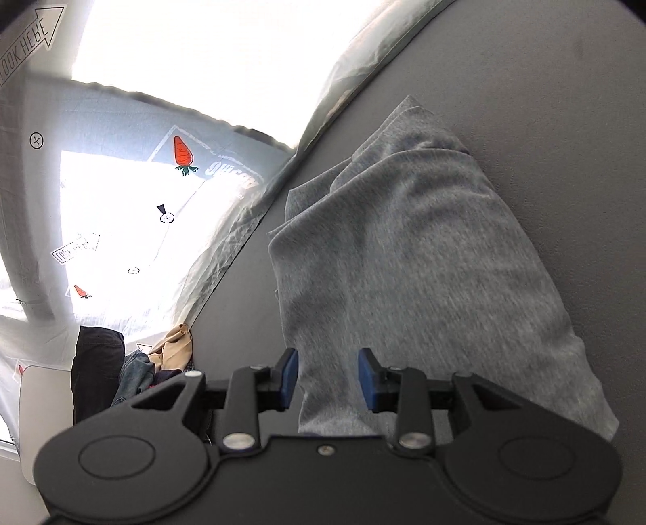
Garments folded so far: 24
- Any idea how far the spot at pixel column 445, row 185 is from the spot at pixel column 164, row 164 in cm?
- 39.5 cm
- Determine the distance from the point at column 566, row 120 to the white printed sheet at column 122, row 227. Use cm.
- 62.0 cm
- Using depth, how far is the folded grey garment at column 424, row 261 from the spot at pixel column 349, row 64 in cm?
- 31.0 cm
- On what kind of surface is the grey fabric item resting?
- It is resting on a plain, dark grey surface.
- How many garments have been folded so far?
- 24 garments
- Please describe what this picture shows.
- A black gripper with blue-tipped fingers is positioned over a folded grey fabric item on a dark grey surface, with a white printed cloth and a pile of other fabric items to the left.
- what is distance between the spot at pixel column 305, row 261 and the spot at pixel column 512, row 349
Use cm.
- 16.2 cm
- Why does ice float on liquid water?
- Ice floats because it is less dense than liquid water.
